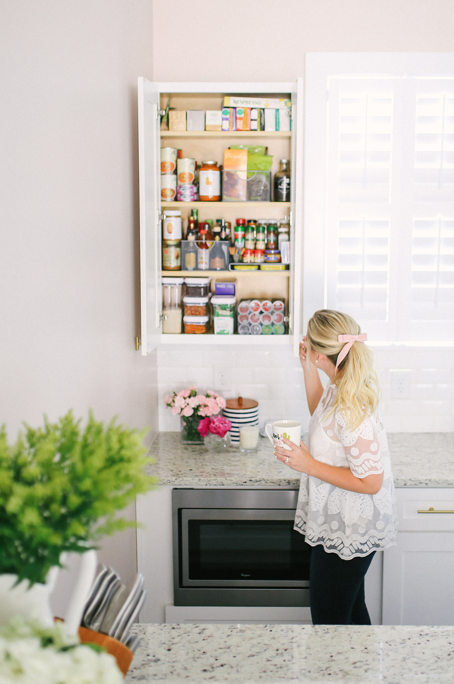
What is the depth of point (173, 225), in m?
2.416
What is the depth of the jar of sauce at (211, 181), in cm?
240.0
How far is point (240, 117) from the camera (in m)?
2.375
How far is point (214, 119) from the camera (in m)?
2.375
